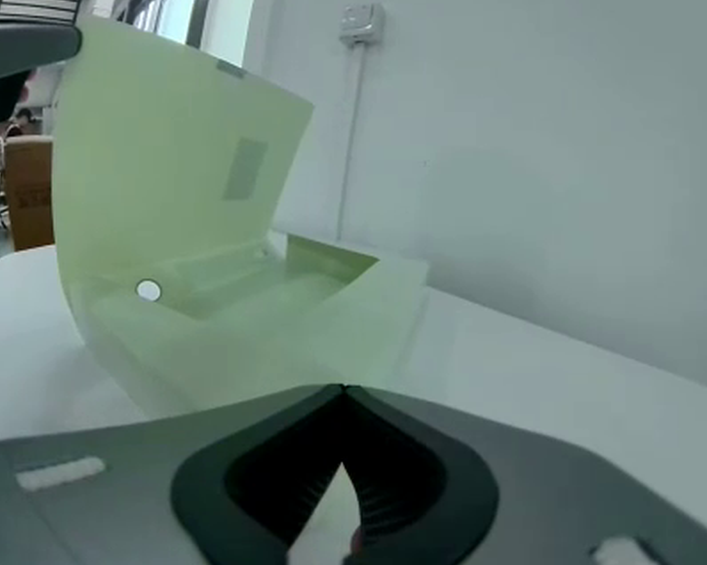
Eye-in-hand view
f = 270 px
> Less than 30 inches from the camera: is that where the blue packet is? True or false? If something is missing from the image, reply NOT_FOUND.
NOT_FOUND
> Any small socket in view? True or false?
true
